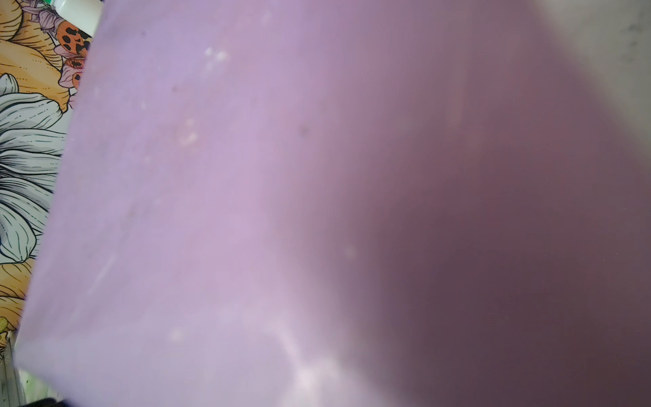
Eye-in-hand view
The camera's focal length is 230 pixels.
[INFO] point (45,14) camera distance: 436 mm.
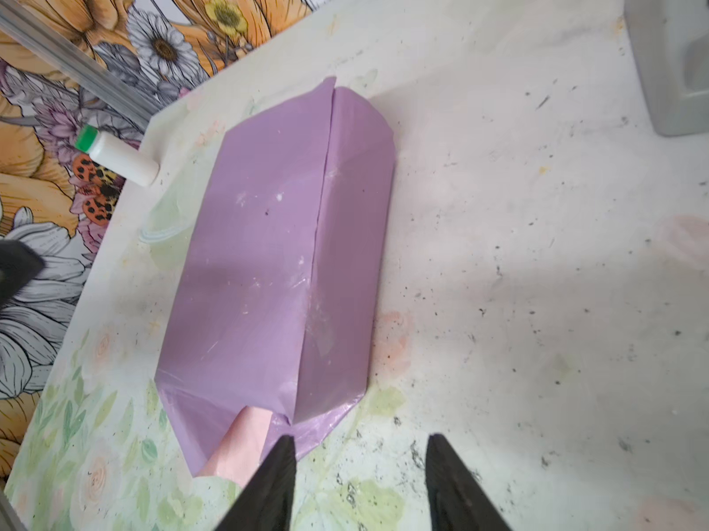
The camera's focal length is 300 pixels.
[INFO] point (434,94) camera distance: 264 mm.
